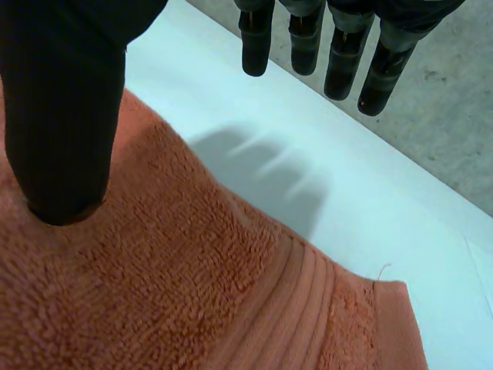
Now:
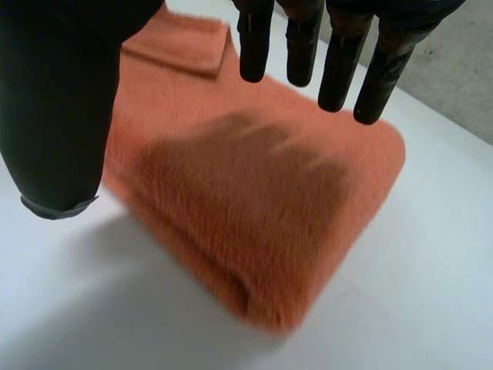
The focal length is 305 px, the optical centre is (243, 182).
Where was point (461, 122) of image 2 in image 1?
[338, 102]
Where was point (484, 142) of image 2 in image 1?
[362, 126]
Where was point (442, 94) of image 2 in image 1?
[317, 68]
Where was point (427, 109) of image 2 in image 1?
[300, 85]
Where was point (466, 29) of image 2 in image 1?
out of view
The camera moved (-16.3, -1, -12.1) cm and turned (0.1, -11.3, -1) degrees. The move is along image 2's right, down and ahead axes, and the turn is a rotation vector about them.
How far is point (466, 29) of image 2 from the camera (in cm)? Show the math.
Same point in image 1: out of view, so can't triangulate
Depth by eye ≈ 51.0 cm
